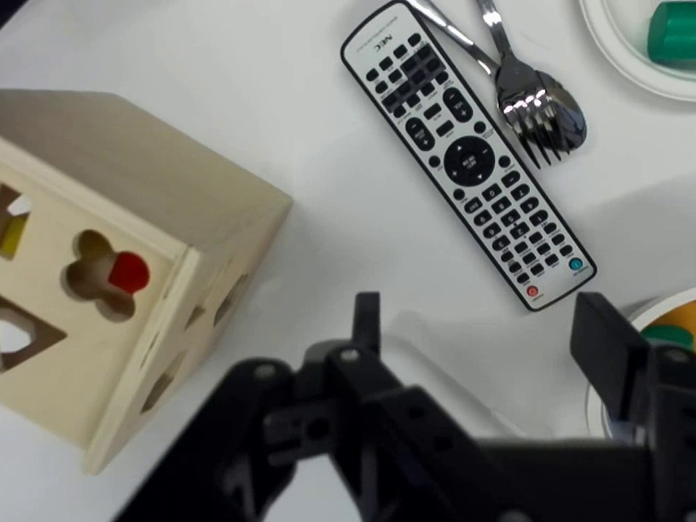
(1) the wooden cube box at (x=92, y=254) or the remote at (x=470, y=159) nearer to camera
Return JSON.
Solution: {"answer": "wooden cube box"}
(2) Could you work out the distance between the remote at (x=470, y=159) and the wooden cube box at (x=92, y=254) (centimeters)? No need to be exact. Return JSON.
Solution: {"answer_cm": 21}
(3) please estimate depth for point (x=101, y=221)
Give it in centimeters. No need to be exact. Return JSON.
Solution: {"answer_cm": 24}
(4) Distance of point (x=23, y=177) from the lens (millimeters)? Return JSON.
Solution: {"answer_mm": 236}
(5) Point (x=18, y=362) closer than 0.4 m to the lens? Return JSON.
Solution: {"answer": true}
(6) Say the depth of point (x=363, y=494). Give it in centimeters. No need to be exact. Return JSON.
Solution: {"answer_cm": 11}
